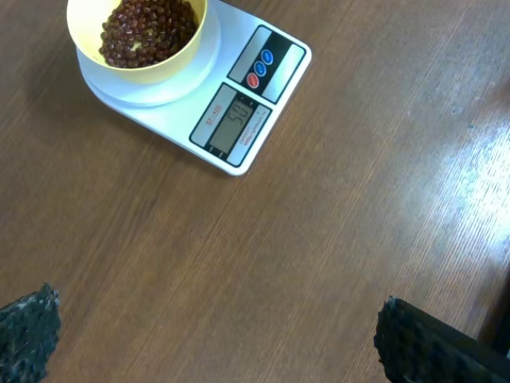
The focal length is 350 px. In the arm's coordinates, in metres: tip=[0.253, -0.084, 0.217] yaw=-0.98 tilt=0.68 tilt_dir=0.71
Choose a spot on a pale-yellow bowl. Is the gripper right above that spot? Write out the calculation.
Pale-yellow bowl: at (87, 26)
Where the gripper would land: (245, 282)
Offset right in the image ≈ -0.138 m
Offset up in the image ≈ 0.224 m
Image right, in the arm's axes = (cos(yaw), sin(yaw)) = (cos(-0.98), sin(-0.98)) = (0.557, -0.830)
Image up, in the arm's axes = (-sin(yaw), cos(yaw)) = (0.830, 0.557)
Move = offset right · image right + offset up · image up = -0.138 · (0.557, -0.830) + 0.224 · (0.830, 0.557) = (0.109, 0.239) m
Goal = tip + move = (0.253, -0.084) + (0.109, 0.239) = (0.362, 0.155) m
Length of the move = √(0.109² + 0.239²) = 0.263 m
Lined up (within 0.02 m)? 0.263 ≥ 0.02, so no
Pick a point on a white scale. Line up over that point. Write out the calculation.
White scale: at (213, 110)
Where the gripper would land: (245, 282)
Offset right in the image ≈ -0.029 m
Offset up in the image ≈ 0.160 m
Image right, in the arm's axes = (cos(yaw), sin(yaw)) = (cos(-0.98), sin(-0.98)) = (0.557, -0.830)
Image up, in the arm's axes = (-sin(yaw), cos(yaw)) = (0.830, 0.557)
Move = offset right · image right + offset up · image up = -0.029 · (0.557, -0.830) + 0.160 · (0.830, 0.557) = (0.117, 0.113) m
Goal = tip + move = (0.253, -0.084) + (0.117, 0.113) = (0.370, 0.029) m
Length of the move = √(0.117² + 0.113²) = 0.163 m
Already lined up (within 0.02 m)? 0.163 ≥ 0.02, so no
